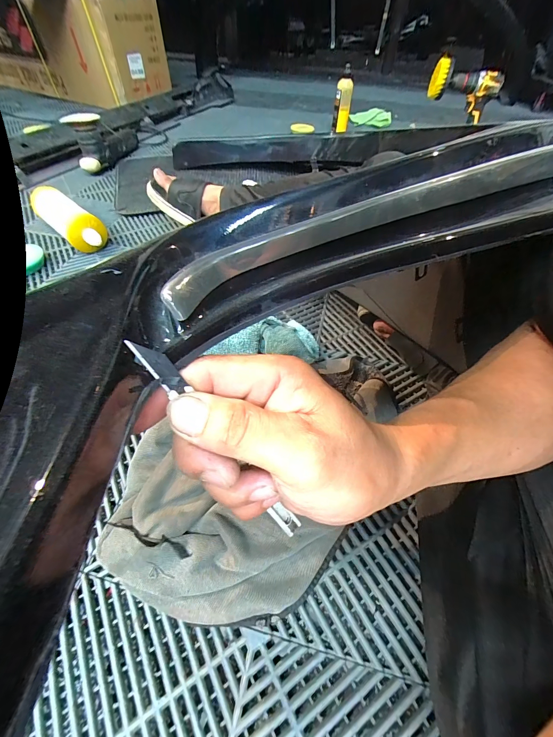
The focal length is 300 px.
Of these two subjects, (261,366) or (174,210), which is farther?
(174,210)

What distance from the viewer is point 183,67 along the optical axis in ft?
6.42

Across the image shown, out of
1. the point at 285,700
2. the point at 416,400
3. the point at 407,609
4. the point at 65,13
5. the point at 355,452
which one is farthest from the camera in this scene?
the point at 65,13

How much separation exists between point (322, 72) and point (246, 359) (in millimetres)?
2347

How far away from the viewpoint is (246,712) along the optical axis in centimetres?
26.6

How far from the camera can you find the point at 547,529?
0.26 m

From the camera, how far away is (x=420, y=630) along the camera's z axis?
0.996ft

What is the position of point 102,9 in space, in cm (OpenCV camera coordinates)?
(-65.4, -135.0, 112.2)

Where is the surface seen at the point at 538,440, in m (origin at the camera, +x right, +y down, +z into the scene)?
(0.178, 0.049, 0.202)

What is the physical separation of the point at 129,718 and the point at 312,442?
0.35 m

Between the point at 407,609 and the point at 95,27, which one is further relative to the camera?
the point at 95,27

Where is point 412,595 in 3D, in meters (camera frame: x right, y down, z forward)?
(0.146, 0.245, 0.322)

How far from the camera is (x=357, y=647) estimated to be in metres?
0.30

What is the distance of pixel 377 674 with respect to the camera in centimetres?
28.2

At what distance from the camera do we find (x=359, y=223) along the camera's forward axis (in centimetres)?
17.8

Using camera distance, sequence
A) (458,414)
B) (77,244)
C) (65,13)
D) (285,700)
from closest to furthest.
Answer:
(458,414) < (285,700) < (77,244) < (65,13)

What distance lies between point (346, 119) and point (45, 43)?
1340mm

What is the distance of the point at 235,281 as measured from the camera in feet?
0.54

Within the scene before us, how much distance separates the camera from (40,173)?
944 millimetres

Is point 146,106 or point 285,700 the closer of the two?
point 285,700

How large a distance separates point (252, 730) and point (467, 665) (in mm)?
192

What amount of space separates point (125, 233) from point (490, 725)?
0.96 metres

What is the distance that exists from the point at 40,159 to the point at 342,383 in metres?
1.24
